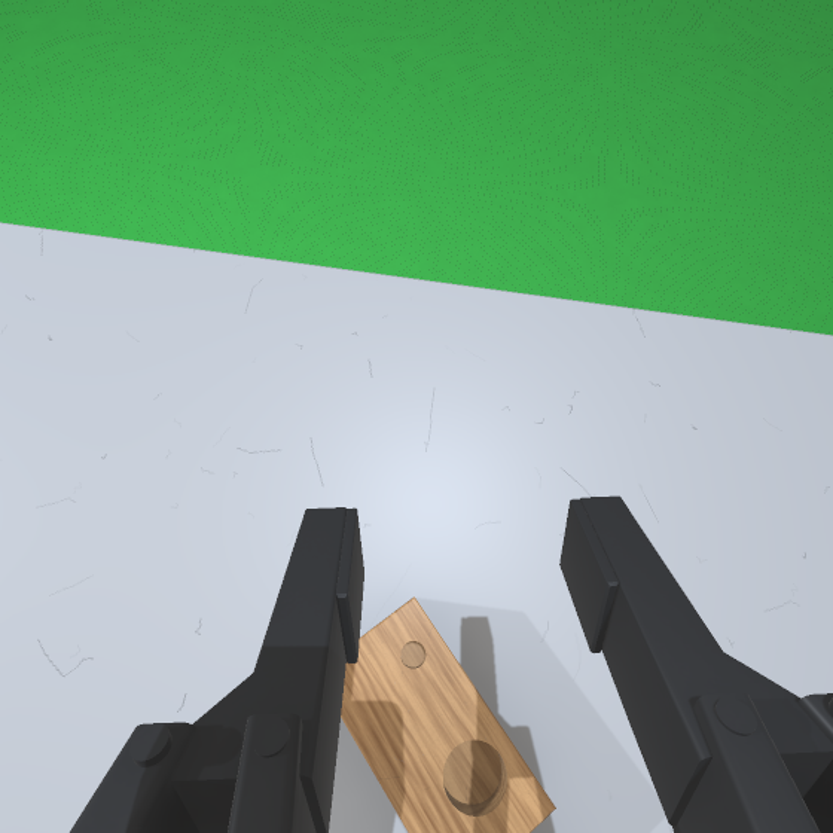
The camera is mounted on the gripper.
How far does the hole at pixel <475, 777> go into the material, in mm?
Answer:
11 millimeters.
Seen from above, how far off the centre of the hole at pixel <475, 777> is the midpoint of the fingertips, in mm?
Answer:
73 millimeters.
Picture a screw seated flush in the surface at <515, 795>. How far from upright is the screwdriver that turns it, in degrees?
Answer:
0°.
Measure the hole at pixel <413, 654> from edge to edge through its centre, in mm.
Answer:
10 millimeters.
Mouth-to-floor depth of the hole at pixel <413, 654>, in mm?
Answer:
5 millimeters.
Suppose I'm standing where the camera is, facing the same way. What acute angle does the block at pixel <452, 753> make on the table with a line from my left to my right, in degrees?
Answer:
54°.
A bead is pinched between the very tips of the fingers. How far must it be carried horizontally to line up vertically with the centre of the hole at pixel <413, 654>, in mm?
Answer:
33 millimeters.
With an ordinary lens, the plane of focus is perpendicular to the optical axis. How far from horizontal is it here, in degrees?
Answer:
20°.
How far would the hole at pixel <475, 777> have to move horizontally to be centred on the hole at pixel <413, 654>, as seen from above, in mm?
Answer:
45 millimeters.
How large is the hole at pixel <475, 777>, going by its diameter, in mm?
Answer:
23 millimeters.
